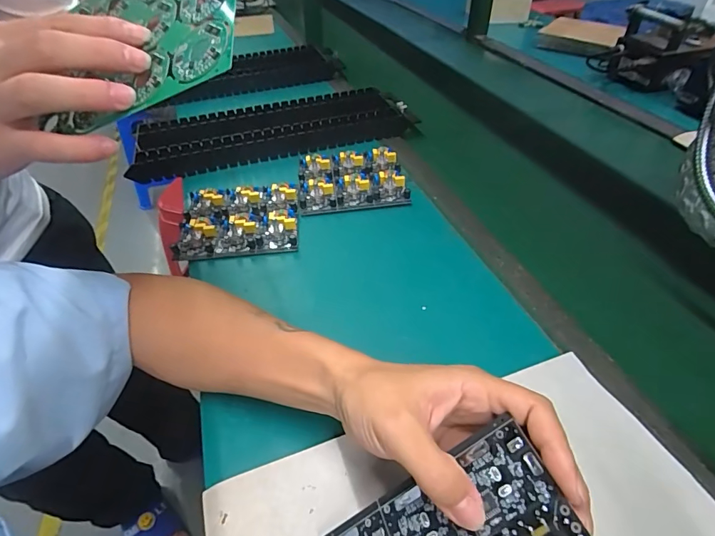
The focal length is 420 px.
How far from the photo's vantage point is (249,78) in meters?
0.816

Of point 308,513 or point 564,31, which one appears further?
point 564,31

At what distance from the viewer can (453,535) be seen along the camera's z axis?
21.6 cm

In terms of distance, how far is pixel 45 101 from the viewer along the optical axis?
0.220 m

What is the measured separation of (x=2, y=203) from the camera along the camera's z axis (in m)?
0.528

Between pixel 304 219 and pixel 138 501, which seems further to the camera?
pixel 138 501

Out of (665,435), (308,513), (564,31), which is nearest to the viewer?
(308,513)

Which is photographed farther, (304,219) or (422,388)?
(304,219)

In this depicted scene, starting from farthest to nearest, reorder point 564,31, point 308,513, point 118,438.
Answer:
point 564,31 → point 118,438 → point 308,513

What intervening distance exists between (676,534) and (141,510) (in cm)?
96.4

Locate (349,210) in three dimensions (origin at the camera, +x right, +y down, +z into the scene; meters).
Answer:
(-0.010, -0.072, 0.527)

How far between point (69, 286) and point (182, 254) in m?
0.170

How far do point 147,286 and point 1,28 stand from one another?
0.617 feet

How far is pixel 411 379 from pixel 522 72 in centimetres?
90.3

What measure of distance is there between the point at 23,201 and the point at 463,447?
2.090ft

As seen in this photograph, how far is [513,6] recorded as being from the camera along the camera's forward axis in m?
1.129

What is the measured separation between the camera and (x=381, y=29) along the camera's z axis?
1185 millimetres

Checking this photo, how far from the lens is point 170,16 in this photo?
0.253 metres

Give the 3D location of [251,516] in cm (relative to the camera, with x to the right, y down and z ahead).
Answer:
(-7.0, 16.5, 27.8)

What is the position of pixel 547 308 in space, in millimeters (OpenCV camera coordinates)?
(183, 39, 405)

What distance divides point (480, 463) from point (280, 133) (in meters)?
0.537

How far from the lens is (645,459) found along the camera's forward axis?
0.976ft

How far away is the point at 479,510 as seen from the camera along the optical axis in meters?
0.209
